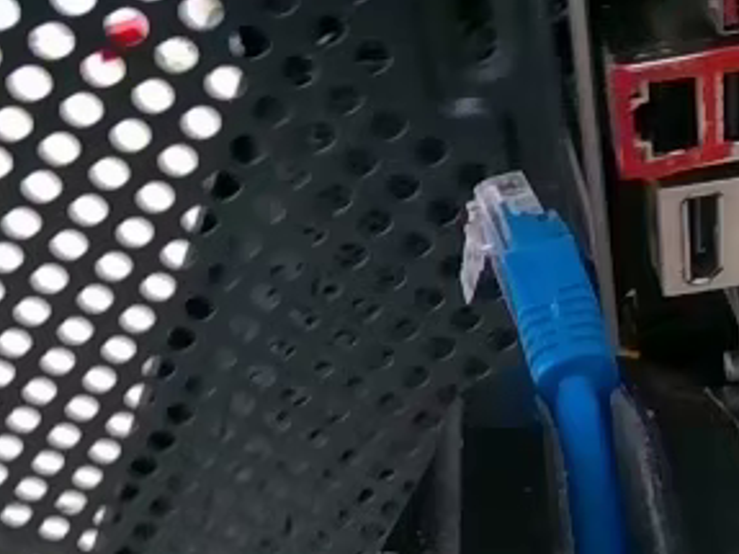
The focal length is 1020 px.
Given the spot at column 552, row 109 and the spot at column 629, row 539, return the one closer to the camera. The spot at column 629, row 539.
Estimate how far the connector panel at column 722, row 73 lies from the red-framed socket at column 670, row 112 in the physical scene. 0.9 centimeters.
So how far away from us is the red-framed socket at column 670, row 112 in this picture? 15.2 centimeters.
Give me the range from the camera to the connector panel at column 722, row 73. 14.8 centimeters.
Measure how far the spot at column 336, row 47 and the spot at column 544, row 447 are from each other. 8.5 centimeters.
